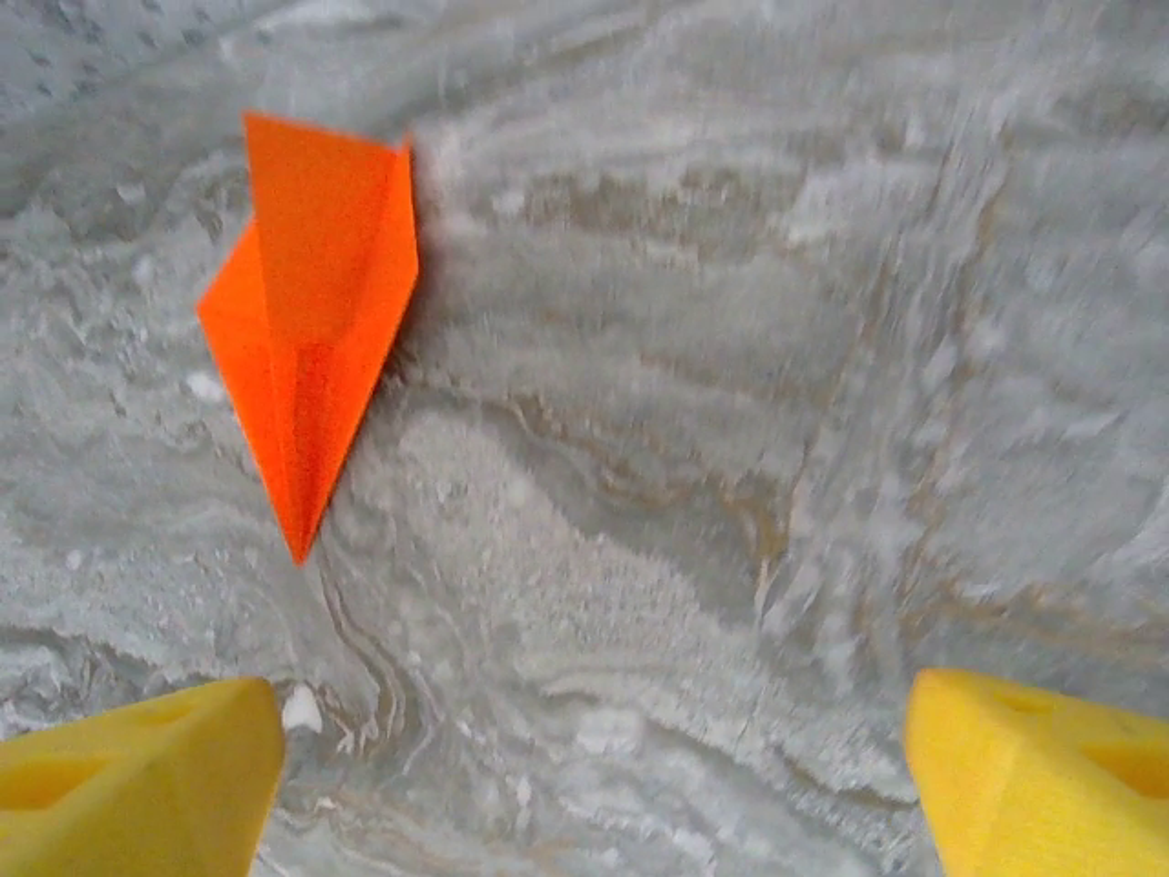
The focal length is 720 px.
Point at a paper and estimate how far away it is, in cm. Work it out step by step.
Location: (316, 311)
Edge pixels: (263, 476), (345, 136)
Apparent span = √((345 − 263)² + (476 − 136)²) = 350 px
Real span ≈ 16.2 cm
Depth = focal length × real span ÷ apparent span = 720 × 16.2 ÷ 350 = 33.3 cm
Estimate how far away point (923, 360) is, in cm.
23.2
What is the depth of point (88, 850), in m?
0.06
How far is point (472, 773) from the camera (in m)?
0.25
